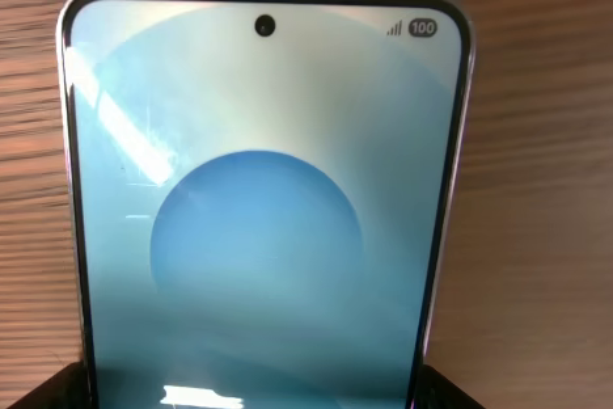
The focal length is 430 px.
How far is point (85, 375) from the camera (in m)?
0.09
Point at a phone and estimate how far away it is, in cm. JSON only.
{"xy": [265, 116], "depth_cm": 7.3}
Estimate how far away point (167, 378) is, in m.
0.09
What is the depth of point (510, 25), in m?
0.08
